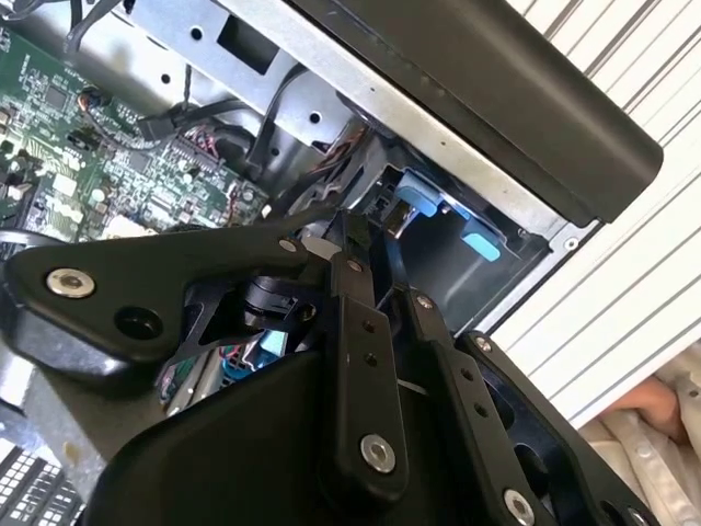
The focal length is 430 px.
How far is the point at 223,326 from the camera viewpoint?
0.332 feet

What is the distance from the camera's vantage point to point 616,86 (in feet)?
0.94

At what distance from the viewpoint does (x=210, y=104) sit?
0.862 feet

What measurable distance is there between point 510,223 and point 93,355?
14.5 cm

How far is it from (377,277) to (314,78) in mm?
105

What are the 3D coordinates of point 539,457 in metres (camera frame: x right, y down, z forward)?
(0.042, 0.043, 0.094)

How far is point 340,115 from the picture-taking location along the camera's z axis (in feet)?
0.66

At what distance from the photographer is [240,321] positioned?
103mm

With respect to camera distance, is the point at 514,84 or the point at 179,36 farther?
the point at 179,36

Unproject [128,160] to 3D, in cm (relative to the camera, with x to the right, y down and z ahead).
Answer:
(-14.8, -6.8, 28.8)

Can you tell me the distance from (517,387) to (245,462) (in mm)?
69

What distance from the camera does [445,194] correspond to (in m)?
0.16

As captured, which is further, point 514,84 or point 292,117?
point 292,117

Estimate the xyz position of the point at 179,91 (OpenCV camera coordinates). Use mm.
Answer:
(-111, -111, 281)

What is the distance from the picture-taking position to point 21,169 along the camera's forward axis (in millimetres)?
287

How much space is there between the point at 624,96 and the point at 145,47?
0.32 m

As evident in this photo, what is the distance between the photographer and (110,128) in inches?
10.99

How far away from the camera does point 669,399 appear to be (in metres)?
0.64

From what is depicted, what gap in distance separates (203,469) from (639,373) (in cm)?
46.8

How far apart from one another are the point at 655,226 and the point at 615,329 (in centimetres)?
10.0

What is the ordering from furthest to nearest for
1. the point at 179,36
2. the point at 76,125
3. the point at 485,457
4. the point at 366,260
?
the point at 76,125 > the point at 179,36 > the point at 366,260 > the point at 485,457

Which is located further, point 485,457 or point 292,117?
point 292,117

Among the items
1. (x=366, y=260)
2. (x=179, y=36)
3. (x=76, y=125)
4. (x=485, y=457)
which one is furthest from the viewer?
(x=76, y=125)
